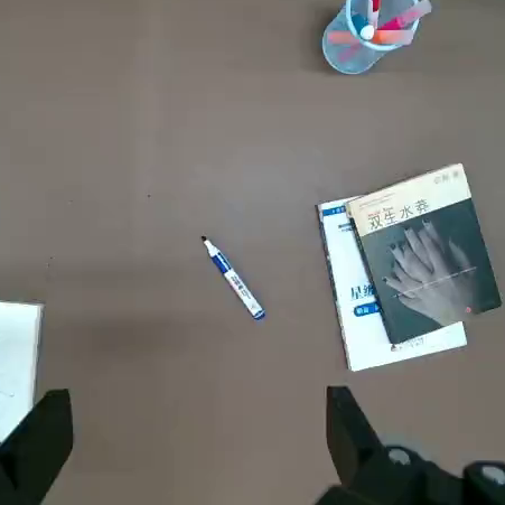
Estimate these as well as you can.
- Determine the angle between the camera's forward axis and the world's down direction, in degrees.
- 9°.
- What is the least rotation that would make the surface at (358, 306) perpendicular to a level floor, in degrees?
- 87°.
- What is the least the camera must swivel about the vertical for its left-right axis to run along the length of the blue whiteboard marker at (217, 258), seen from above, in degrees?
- 54°.
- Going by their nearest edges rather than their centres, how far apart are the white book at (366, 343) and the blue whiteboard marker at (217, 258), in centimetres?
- 9.9 cm.
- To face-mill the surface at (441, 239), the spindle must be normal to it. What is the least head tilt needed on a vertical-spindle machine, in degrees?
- 3°.
